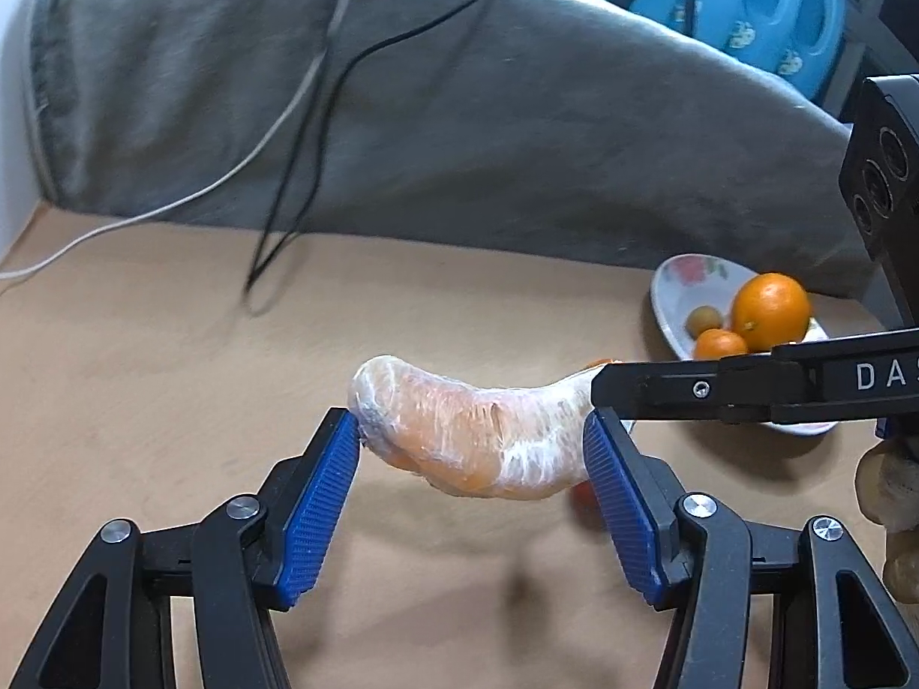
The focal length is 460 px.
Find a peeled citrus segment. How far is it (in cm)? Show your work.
Location: (500, 442)
Opposite edges: (469, 496), (475, 386)
Size in the image = √((475 - 469)² + (496 - 386)²) = 110 px
Physical size ≈ 3.3 cm
Depth = focal length · physical size / size in the image = 460 · 3.3 / 110 = 13.8 cm
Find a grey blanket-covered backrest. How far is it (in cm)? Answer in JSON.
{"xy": [549, 121], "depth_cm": 27.9}
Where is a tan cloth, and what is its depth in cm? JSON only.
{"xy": [462, 636], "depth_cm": 14.0}
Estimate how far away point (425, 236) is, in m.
0.327
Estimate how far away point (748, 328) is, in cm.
28.0
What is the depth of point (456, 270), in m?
0.312
